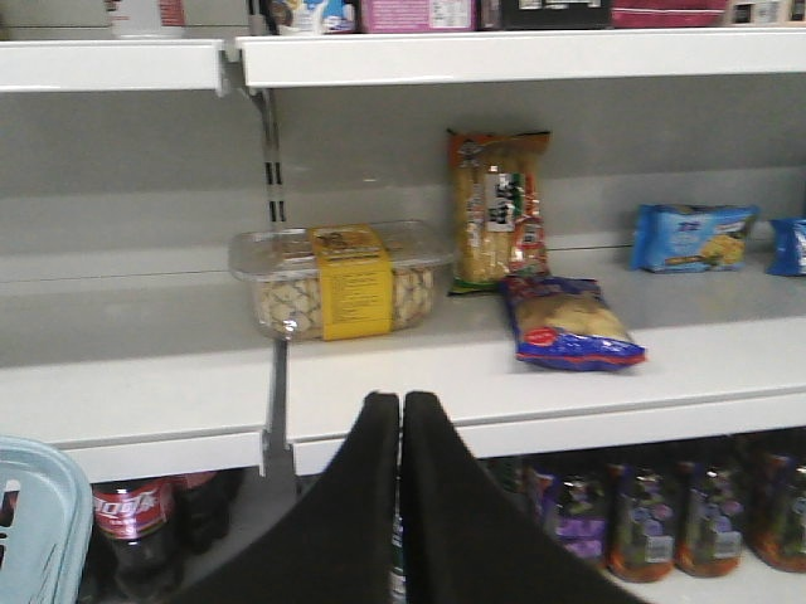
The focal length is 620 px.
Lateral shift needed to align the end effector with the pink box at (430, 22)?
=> Should be 26 mm right.
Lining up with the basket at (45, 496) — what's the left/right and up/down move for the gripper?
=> Move 197 mm left and 166 mm down.
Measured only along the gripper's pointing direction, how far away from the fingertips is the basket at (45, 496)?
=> That'd be 184 mm.
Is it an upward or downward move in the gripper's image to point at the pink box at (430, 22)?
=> Up, toward the pink box at (430, 22).
